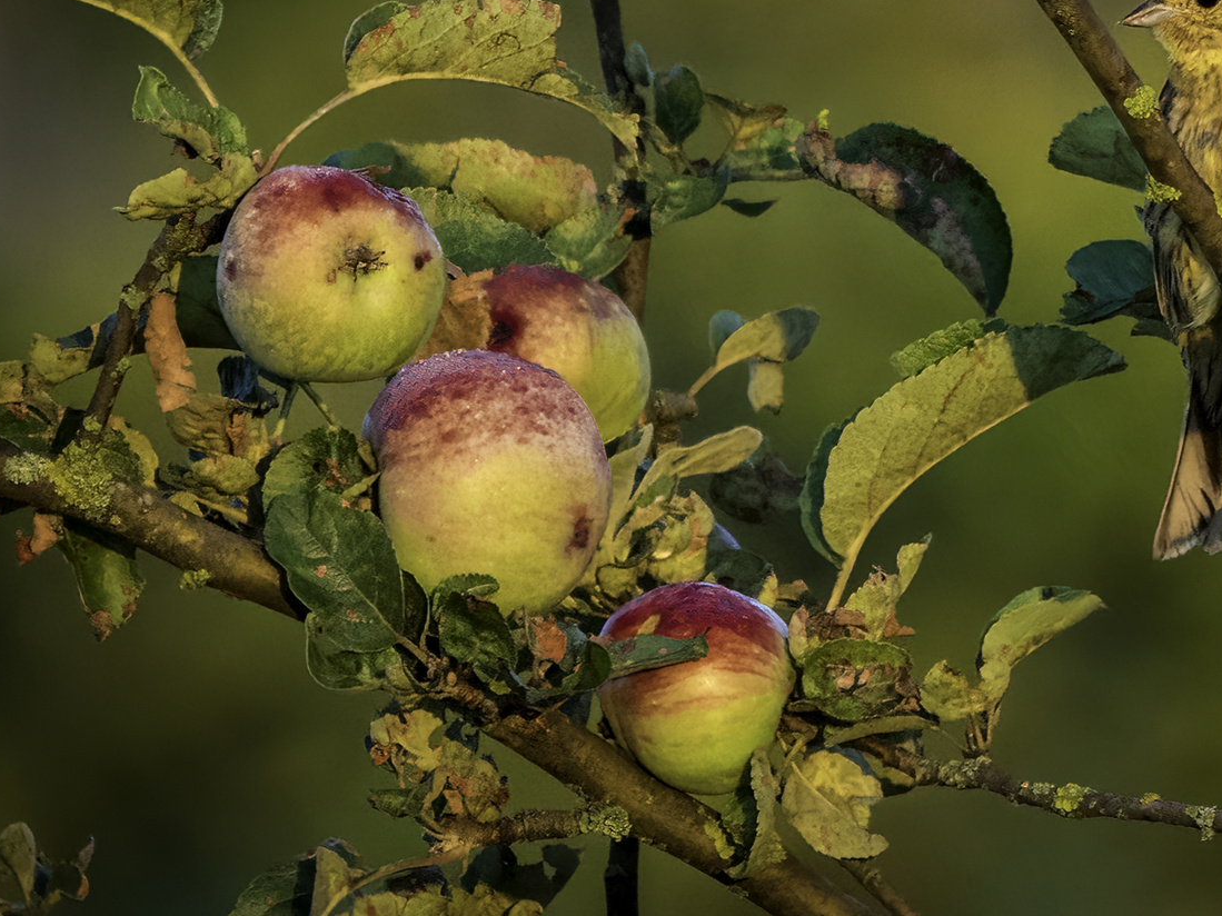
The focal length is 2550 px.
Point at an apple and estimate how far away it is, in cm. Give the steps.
Pixel: (489, 475)
Edge pixels: (409, 367), (569, 591)
Size in the image = √((569 − 409)² + (591 − 367)²) = 275 px
Real size ≈ 6.9 cm
Depth = focal length × real size ÷ size in the image = 2550 × 6.9 ÷ 275 = 64.0 cm
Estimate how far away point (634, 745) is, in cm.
68.5
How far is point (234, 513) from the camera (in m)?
0.662
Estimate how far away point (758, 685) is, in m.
0.670
